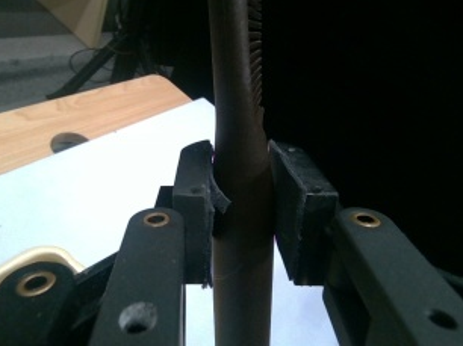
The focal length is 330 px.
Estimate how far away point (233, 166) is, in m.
0.091
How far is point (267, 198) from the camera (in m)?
0.094
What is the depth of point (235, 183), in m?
0.091
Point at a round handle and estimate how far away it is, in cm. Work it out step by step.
Location: (241, 233)
Endpoints: (213, 165), (268, 164)
Apparent size = √((268 - 213)² + (165 - 164)²) = 55 px
Real size ≈ 1.5 cm
Distance from the camera = focal length · real size / apparent size = 330 · 1.5 / 55 = 9.0 cm
